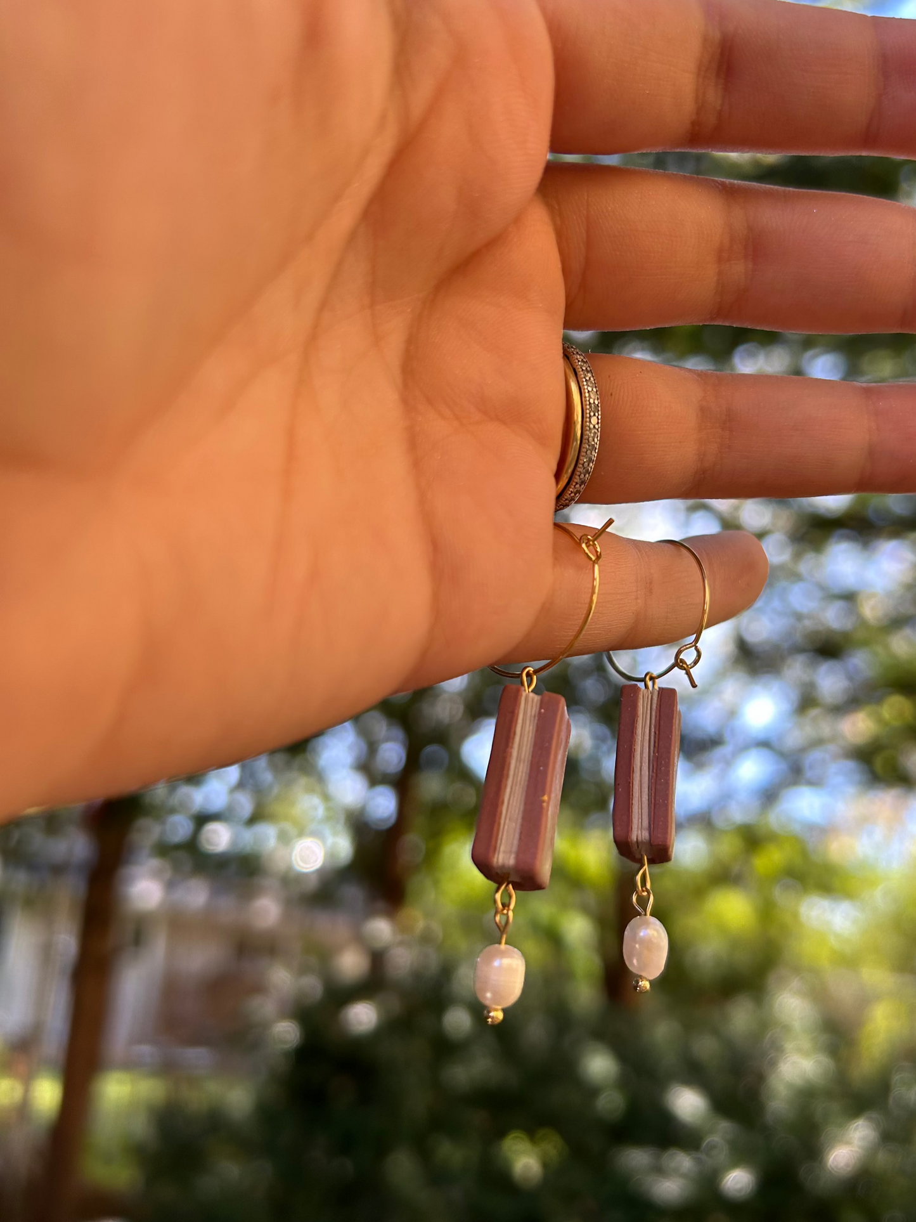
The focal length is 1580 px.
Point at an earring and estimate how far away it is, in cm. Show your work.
Position in the image: (522, 801)
Endpoints: (485, 1017), (569, 529)
Size in the image = √((569 − 485)² + (1017 − 529)²) = 495 px
Physical size ≈ 5.9 cm
Depth = focal length × physical size ÷ size in the image = 1580 × 5.9 ÷ 495 = 18.8 cm
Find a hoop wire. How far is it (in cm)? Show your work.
Position in the image: (595, 586)
Endpoints: (527, 689), (610, 519)
Size in the image = √((610 − 527)² + (689 − 519)²) = 189 px
Physical size ≈ 2.4 cm
Depth = focal length × physical size ÷ size in the image = 1580 × 2.4 ÷ 189 = 20.1 cm
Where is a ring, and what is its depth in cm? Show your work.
Position in the image: (578, 428)
Endpoints: (573, 503), (582, 352)
Size in the image = √((582 − 573)² + (503 − 352)²) = 151 px
Physical size ≈ 1.9 cm
Depth = focal length × physical size ÷ size in the image = 1580 × 1.9 ÷ 151 = 19.9 cm
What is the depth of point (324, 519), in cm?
17.7
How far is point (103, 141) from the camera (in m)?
0.160
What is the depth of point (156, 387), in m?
0.167
